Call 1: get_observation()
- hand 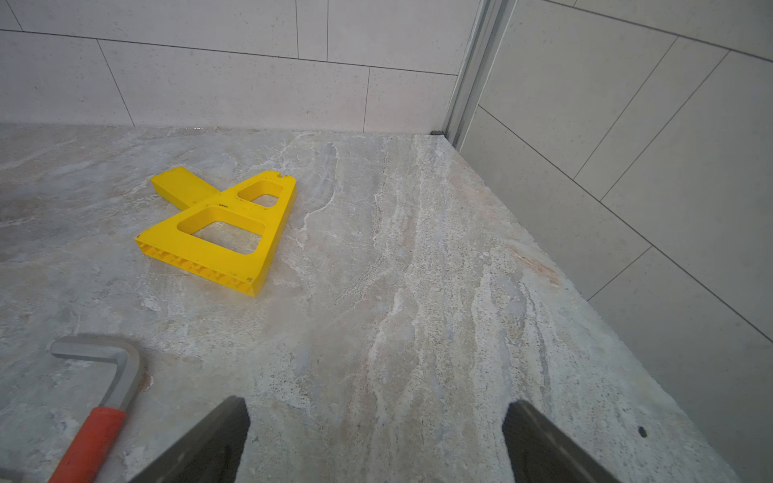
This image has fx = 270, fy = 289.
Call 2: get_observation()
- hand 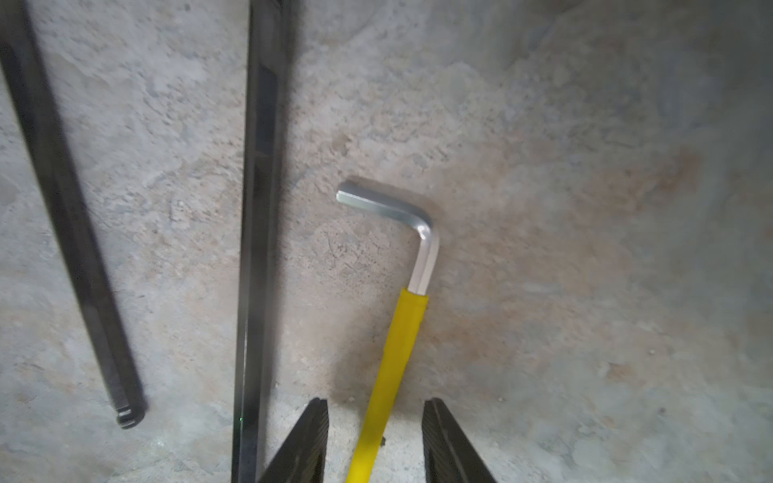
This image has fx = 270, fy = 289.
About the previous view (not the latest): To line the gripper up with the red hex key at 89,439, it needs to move 13.5 cm left.
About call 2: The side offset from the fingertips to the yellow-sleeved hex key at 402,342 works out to 0.8 cm right.
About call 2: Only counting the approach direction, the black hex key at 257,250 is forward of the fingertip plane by 1.9 cm.
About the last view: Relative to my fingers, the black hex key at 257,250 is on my left.
